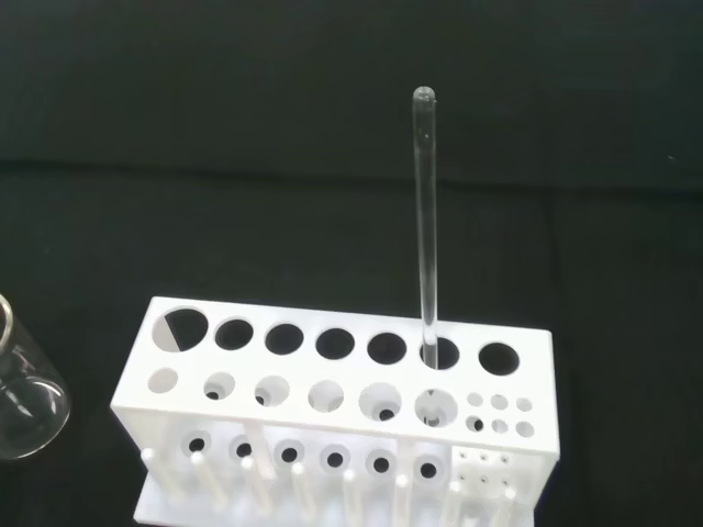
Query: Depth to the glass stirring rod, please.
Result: 0.246m.
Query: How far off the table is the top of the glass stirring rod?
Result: 0.246m.
